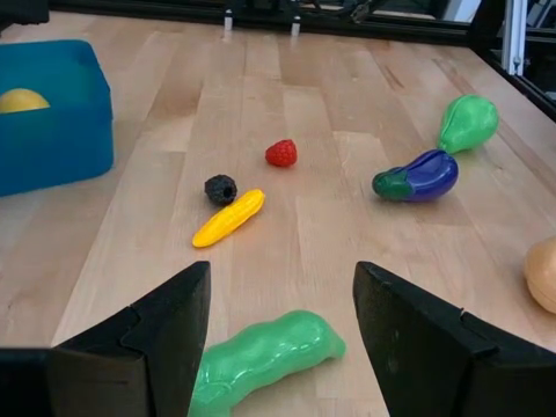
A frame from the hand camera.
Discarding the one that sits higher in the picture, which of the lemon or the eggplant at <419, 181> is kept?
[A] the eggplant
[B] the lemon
A
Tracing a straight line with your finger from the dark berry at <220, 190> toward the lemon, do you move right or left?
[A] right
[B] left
B
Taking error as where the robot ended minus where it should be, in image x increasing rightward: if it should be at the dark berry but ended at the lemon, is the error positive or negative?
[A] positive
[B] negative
B
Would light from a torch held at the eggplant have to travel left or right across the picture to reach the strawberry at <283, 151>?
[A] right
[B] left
B
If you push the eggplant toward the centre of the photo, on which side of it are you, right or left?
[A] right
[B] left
A
